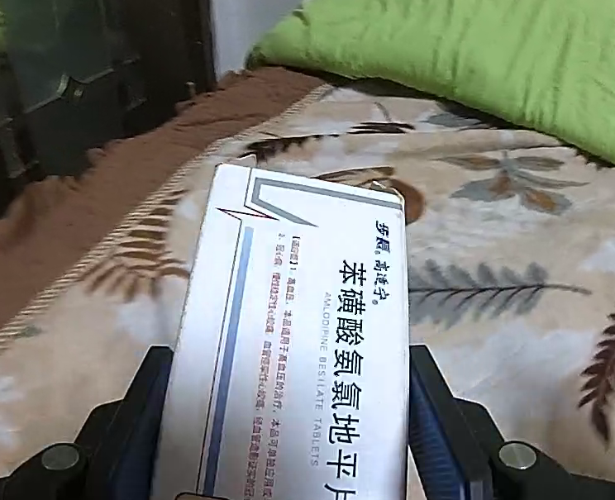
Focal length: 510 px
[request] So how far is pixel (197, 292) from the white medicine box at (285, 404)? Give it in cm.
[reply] 3.2 cm.
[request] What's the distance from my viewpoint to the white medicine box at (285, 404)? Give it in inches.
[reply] 4.0 in.
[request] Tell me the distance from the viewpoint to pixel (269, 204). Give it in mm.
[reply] 128 mm.
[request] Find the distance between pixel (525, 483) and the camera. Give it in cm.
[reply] 7.1 cm.
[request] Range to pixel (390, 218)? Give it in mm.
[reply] 131 mm.
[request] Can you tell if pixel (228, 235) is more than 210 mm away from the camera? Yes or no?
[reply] No.
